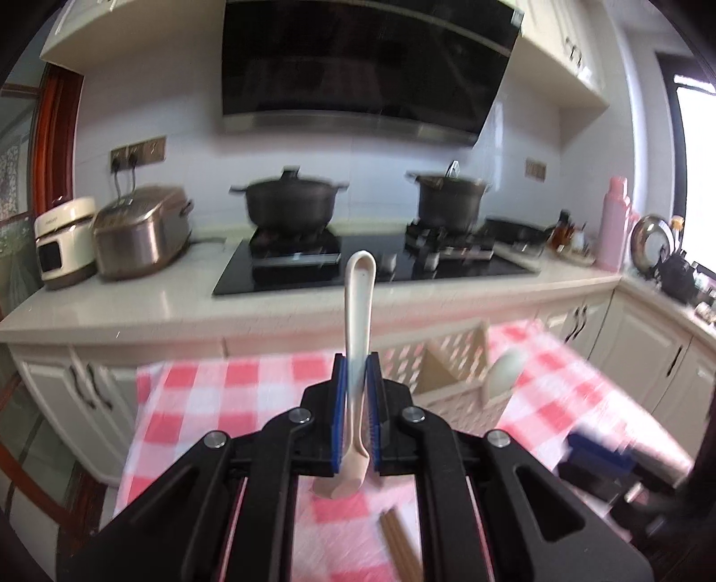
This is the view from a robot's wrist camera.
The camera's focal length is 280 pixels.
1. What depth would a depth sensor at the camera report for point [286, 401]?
Approximately 36.4 centimeters
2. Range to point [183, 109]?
Approximately 65.3 centimeters
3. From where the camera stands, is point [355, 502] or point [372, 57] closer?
Point [355, 502]
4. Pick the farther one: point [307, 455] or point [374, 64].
Point [374, 64]
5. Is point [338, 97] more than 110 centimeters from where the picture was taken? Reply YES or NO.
NO
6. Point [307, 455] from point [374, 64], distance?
Approximately 90.0 centimeters
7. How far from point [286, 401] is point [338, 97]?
Approximately 81.0 centimeters
